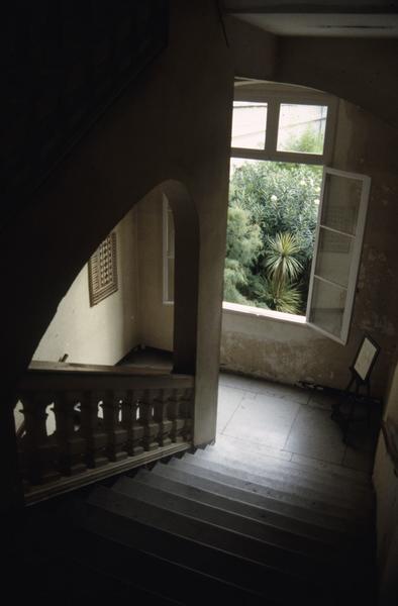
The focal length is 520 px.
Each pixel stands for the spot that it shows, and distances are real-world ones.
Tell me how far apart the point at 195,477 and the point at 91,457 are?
0.98 metres

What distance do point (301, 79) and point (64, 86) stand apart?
8.72 feet

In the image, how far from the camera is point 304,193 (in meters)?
8.48

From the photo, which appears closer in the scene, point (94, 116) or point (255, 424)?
point (94, 116)

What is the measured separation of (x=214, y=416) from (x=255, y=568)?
2191 millimetres

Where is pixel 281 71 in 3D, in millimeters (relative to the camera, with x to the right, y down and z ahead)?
(660, -1859, 4164)

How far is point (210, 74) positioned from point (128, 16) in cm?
116

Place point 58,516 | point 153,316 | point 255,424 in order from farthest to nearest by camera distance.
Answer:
1. point 153,316
2. point 255,424
3. point 58,516

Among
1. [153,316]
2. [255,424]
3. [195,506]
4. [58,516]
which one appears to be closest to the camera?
[58,516]

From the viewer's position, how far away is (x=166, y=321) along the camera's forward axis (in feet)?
22.5

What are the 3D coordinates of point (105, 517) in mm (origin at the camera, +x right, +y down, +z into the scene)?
(-504, 1158, 2801)

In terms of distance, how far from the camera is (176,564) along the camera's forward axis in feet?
8.16

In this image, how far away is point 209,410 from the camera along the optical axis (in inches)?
184

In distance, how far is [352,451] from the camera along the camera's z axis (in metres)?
5.25

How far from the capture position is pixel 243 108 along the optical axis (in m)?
6.10

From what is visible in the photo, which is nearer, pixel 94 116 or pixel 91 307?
pixel 94 116

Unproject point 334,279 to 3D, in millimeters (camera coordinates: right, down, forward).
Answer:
(1525, -266, 5828)

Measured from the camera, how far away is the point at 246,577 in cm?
259

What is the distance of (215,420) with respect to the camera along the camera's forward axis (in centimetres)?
485

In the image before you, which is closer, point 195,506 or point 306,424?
point 195,506

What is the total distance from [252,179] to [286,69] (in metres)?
4.46

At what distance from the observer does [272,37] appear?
13.2 feet

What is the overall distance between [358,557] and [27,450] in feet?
6.66
